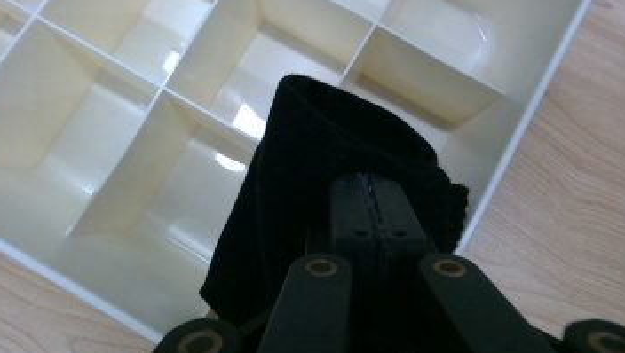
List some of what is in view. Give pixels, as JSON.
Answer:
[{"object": "black cloth", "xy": [325, 162]}]

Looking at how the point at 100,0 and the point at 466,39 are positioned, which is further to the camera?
the point at 466,39

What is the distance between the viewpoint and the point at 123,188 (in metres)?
0.157

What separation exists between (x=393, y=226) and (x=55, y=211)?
15.4cm

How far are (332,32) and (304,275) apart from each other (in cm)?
13.5

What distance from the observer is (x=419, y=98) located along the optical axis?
0.598 feet

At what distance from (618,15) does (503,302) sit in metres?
0.222

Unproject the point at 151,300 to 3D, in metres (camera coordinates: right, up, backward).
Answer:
(-0.052, -0.041, -0.128)

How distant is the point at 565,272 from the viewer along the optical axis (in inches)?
7.19

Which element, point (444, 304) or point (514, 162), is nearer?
point (444, 304)

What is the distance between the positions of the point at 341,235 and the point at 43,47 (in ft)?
0.507

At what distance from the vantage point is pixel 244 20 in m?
0.177

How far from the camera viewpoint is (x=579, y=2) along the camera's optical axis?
0.386ft

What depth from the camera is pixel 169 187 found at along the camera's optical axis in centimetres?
18.9

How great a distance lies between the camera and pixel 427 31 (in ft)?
0.650

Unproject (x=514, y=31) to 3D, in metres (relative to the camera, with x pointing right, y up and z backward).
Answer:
(0.097, 0.070, -0.182)

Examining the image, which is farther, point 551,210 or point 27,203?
point 551,210

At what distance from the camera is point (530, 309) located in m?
0.181
